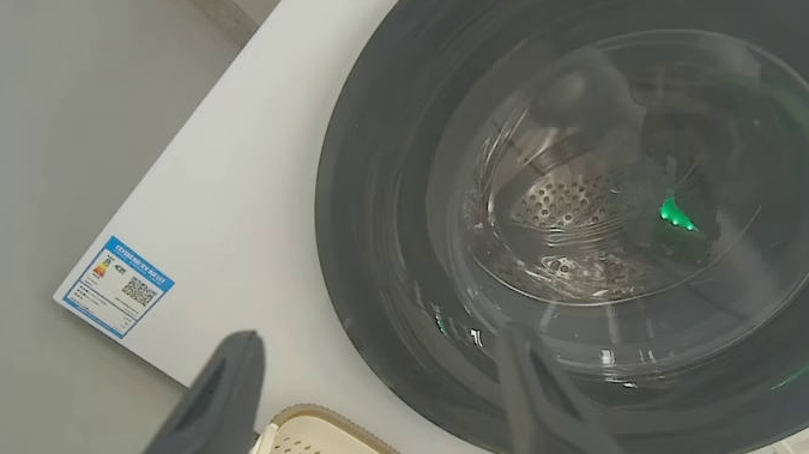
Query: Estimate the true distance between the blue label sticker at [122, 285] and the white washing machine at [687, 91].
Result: 47.9 cm
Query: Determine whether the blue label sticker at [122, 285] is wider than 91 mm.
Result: nope
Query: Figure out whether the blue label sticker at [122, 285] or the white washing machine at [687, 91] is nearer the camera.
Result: the white washing machine
